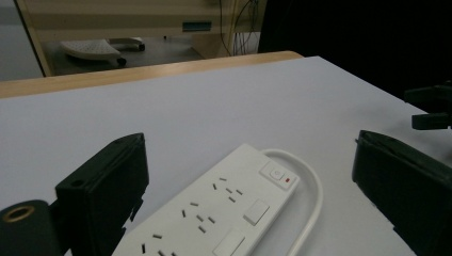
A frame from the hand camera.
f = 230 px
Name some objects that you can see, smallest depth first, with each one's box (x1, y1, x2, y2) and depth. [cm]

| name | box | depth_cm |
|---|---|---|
| white power strip | [113, 144, 300, 256] | 22.7 |
| white chair base | [60, 37, 145, 66] | 162.9 |

